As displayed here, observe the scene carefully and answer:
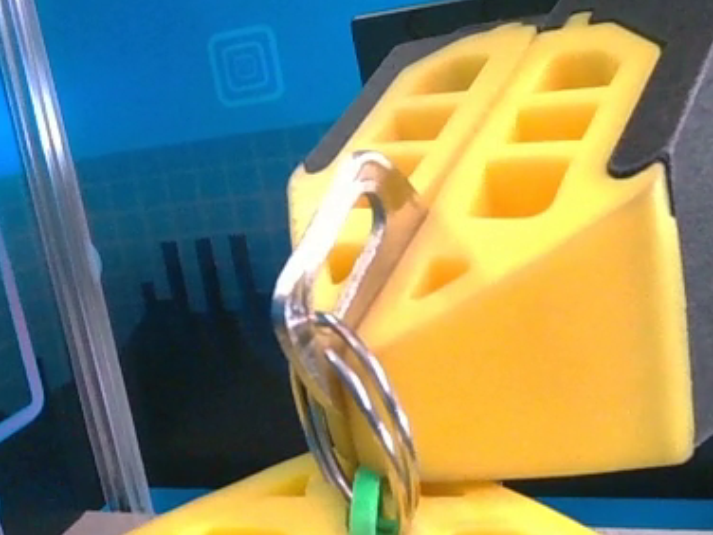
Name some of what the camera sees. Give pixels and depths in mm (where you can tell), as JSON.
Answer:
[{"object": "metal split ring", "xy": [389, 424]}, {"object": "grey key", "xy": [327, 243]}, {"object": "thin bright-green tag", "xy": [366, 511], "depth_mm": 73}]

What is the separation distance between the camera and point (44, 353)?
0.83 meters

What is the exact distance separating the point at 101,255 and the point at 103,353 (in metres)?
0.12

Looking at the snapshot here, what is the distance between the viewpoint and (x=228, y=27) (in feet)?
2.39

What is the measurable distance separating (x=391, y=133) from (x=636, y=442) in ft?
0.16

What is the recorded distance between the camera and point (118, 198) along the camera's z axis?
826 millimetres

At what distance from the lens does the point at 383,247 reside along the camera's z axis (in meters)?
0.08

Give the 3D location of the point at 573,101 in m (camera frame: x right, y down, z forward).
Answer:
(0.026, -0.020, 0.087)

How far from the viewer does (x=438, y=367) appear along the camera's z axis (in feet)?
0.23

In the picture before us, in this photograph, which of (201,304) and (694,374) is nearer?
(694,374)

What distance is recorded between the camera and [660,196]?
0.07 m

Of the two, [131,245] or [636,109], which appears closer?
[636,109]

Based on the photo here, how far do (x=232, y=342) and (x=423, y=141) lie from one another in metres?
0.76

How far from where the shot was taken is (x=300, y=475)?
0.277 ft

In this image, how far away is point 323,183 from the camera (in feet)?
0.32

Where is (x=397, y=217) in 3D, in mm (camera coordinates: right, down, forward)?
(4, -5, 78)

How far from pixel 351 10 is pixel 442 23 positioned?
0.59m
